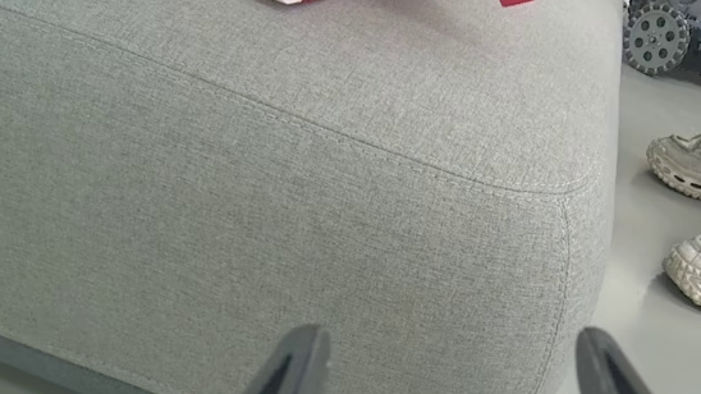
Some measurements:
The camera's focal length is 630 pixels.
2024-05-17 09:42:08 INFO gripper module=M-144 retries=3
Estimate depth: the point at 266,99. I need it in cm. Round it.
34 cm.
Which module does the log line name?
M-144
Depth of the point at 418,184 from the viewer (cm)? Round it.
33 cm.
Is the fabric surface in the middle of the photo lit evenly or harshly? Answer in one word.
Evenly
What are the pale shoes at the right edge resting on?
The smooth grey floor
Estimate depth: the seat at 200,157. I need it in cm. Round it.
34 cm.
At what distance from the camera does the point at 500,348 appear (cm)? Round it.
33 cm.
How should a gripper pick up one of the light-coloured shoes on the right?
Grip it gently by its sides
